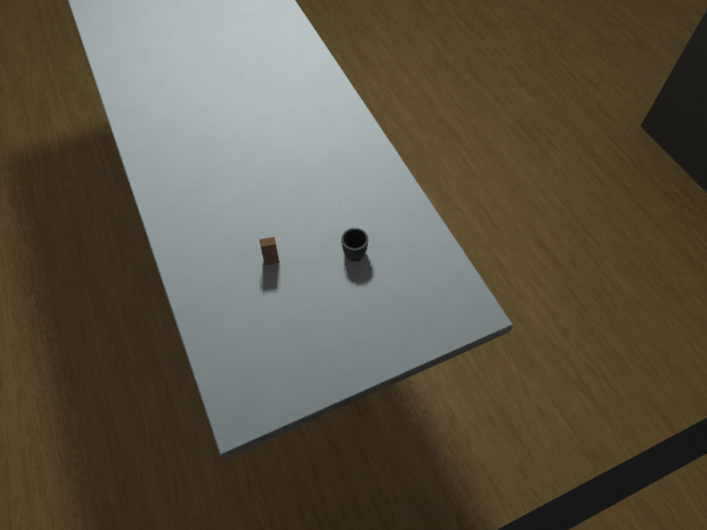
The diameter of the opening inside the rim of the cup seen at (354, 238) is 40 mm.
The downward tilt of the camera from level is 58°.
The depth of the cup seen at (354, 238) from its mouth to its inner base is 43 mm.
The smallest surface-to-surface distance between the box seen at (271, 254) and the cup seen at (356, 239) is 112 mm.
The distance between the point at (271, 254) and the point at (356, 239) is 154 mm.
